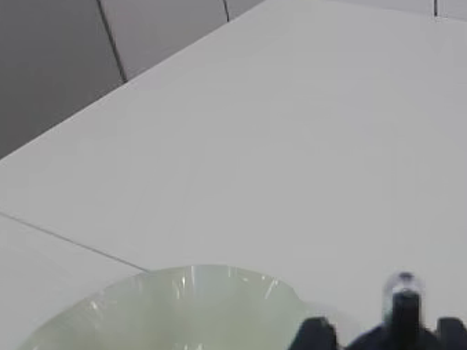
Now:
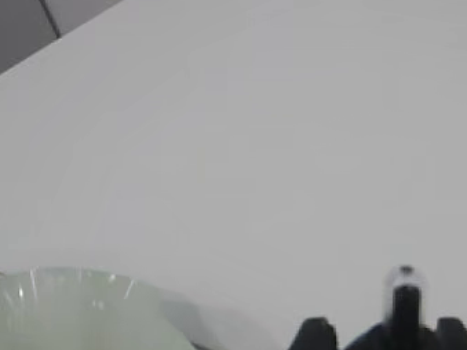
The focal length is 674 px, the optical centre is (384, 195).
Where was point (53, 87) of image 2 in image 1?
[153, 112]
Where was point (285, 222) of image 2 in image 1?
[369, 242]
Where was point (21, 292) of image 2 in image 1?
[183, 281]
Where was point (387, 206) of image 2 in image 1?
[452, 234]
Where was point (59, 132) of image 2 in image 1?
[167, 153]
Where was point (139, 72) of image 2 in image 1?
[228, 105]
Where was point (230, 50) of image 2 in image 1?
[305, 91]
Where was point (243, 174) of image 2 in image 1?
[329, 200]
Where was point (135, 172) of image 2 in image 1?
[238, 192]
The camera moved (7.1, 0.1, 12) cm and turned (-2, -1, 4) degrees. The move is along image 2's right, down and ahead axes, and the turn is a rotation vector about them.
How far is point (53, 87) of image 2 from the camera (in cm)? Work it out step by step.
In image 1: (153, 112)
Lens distortion: small
Corrected for the turn = (153, 112) rotated by (2, 1, -4) degrees = (159, 105)
Disparity in x = 159 − 53 = 106 px
Pixels from centre = 159 − 384 = -225 px
Depth = (focal length × move right − pixels from centre × move ahead) ÷ disparity = (674 × 7.1 − (-225) × 12) ÷ 106 = (4785.4 − (-2700)) ÷ 106 = 7485.4 ÷ 106 = 70.6 cm
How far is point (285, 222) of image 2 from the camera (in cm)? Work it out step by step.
In image 1: (369, 242)
Lens distortion: small
Corrected for the turn = (369, 242) rotated by (2, 1, -4) degrees = (383, 219)
Disparity in x = 383 − 285 = 98 px
Pixels from centre = 383 − 384 = -1 px
Depth = (focal length × move right − pixels from centre × move ahead) ÷ disparity = (674 × 7.1 − (-1) × 12) ÷ 98 = (4785.4 − (-12)) ÷ 98 = 4797.4 ÷ 98 = 49.0 cm
